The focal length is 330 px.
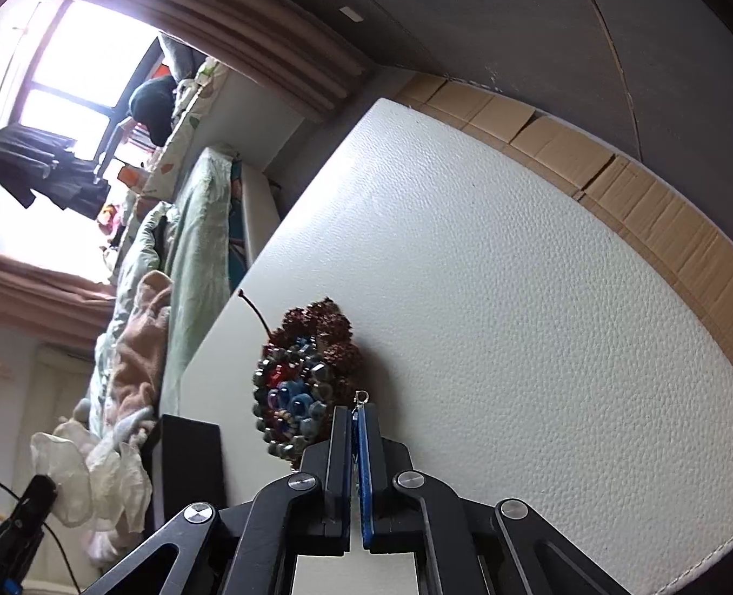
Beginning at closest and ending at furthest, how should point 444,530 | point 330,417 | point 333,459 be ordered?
point 444,530
point 333,459
point 330,417

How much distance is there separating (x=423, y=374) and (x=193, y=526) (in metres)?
0.112

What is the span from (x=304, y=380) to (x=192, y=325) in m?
0.454

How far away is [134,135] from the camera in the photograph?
1.752 m

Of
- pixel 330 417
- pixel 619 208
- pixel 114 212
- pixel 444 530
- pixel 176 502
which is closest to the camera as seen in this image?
pixel 444 530

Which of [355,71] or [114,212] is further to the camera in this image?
[114,212]

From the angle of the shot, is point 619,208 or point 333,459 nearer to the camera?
point 333,459

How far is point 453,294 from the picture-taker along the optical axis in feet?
0.481

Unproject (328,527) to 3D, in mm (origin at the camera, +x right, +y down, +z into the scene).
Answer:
(-8, 52, 62)

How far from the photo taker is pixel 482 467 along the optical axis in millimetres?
107

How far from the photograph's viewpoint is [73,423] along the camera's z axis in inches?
42.72

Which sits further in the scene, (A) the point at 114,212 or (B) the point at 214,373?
(A) the point at 114,212

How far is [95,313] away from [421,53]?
89.33 inches

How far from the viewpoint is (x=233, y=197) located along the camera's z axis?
1.100 m

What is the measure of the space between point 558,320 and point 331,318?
11.1cm

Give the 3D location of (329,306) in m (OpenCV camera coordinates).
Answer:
(-0.021, 0.005, 0.189)

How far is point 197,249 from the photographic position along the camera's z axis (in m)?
0.708

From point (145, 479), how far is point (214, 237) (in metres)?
0.661

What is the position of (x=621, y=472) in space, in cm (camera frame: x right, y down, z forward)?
(8.0, 5.1, 7.0)

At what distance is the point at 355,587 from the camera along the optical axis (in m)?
0.117

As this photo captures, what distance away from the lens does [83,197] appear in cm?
153.4

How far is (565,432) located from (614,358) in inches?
1.16

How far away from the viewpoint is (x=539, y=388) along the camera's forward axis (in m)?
0.103
